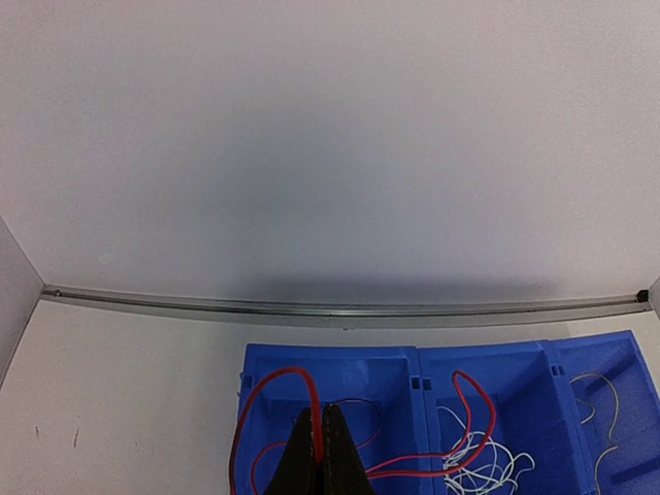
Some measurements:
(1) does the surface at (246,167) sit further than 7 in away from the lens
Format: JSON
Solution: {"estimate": true}
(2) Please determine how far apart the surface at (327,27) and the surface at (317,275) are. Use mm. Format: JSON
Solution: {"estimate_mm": 295}
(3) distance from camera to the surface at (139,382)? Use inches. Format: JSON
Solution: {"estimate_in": 14.4}
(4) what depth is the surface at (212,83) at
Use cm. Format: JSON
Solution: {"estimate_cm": 26.9}
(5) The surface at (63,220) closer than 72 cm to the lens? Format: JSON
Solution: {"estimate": true}
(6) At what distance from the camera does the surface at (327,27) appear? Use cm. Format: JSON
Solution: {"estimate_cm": 23.9}
